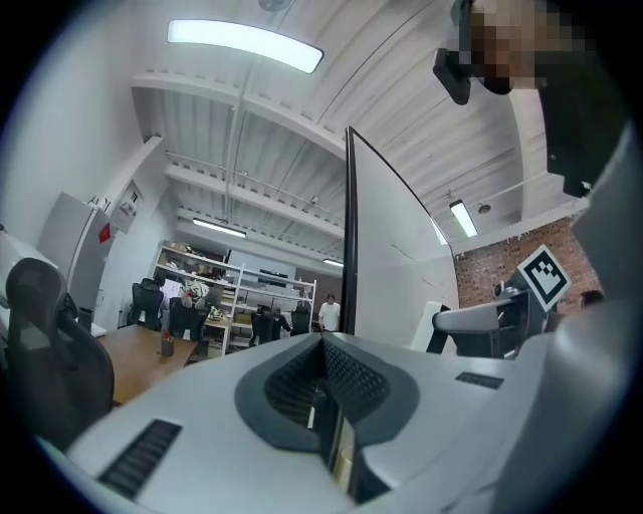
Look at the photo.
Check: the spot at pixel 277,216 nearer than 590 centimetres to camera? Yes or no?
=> yes
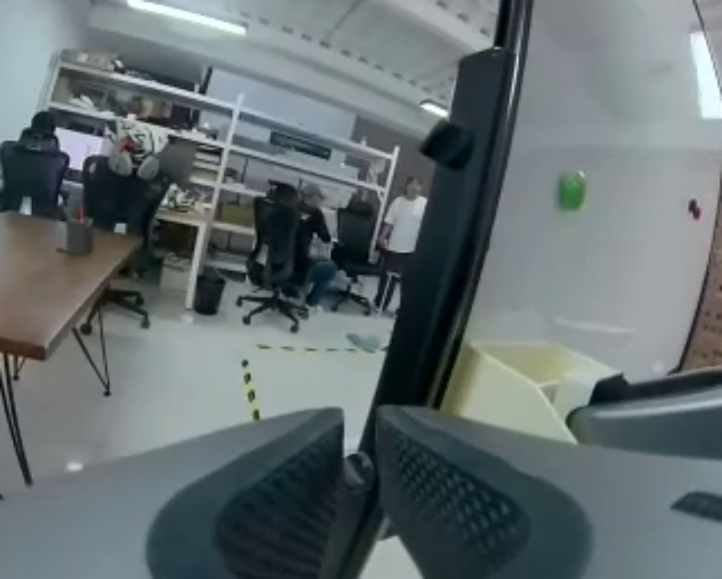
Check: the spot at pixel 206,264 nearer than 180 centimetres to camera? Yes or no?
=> no
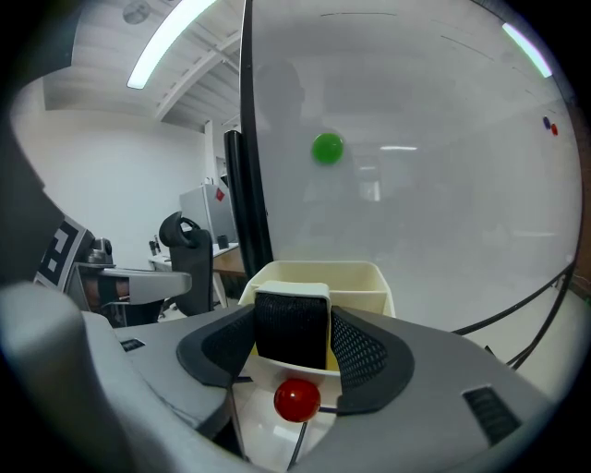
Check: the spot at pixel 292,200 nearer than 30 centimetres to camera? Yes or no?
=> yes
